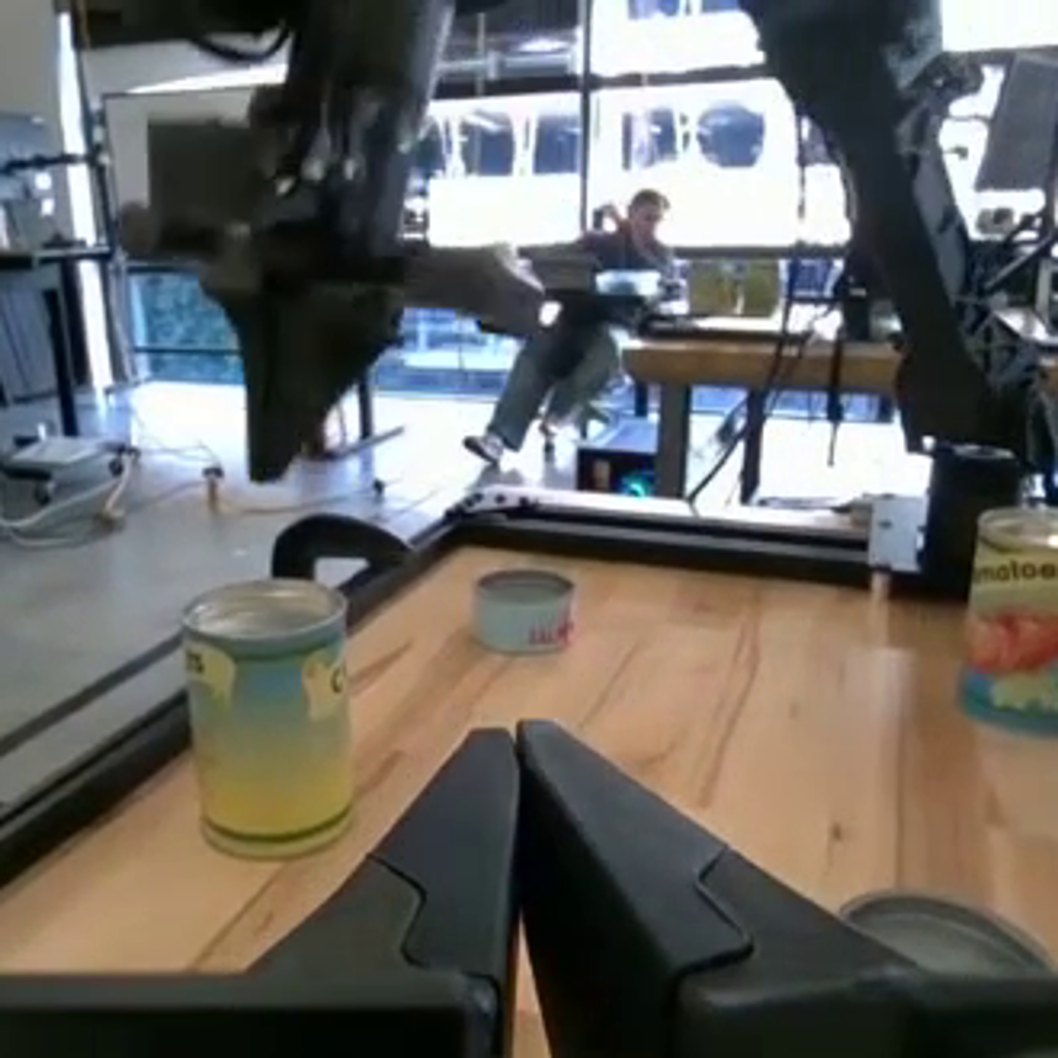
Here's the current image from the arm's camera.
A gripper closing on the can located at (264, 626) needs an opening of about 6.4 centimeters.
